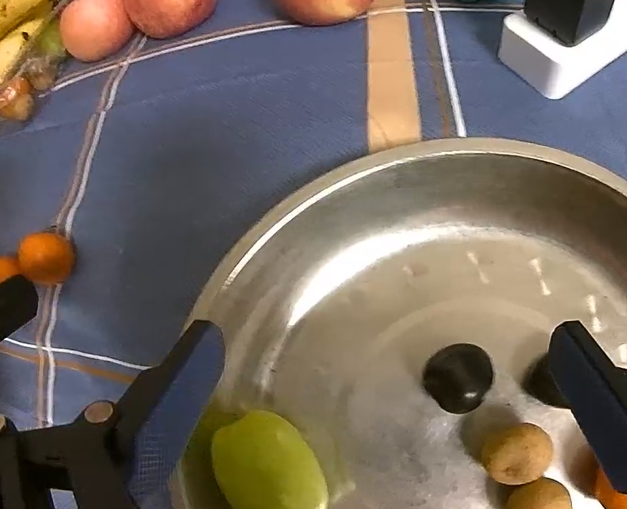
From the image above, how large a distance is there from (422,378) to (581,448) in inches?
3.00

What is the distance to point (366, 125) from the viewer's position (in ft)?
0.667

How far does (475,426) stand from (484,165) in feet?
0.355

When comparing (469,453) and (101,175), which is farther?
(101,175)

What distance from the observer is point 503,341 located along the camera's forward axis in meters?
0.158

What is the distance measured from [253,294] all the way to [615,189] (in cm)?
15.6

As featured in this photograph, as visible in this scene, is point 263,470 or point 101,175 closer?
point 263,470

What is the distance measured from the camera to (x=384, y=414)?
0.160 meters

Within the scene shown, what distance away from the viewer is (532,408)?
0.145 m

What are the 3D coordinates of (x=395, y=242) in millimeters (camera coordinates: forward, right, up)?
(179, 35, 5)

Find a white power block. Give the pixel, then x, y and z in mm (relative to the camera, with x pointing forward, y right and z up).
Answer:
(553, 63), at (173, 123, 99)

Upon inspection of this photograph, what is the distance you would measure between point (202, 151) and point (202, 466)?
0.164 m

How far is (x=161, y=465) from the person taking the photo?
3.03 inches

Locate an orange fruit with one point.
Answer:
(614, 499)

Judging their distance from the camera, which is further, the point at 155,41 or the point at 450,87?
the point at 155,41

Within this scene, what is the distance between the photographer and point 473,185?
16.4 centimetres

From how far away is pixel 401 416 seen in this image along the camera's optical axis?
0.158 meters

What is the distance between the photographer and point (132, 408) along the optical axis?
79 millimetres

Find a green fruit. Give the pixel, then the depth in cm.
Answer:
(271, 473), 13.1 cm

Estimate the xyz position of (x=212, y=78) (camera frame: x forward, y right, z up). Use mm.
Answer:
(251, -70, 113)

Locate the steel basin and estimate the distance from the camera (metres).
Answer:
(522, 275), 0.164 metres
